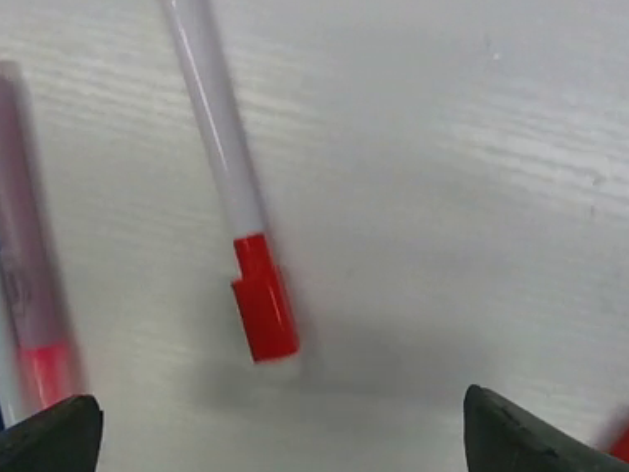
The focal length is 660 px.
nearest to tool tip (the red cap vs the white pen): the red cap
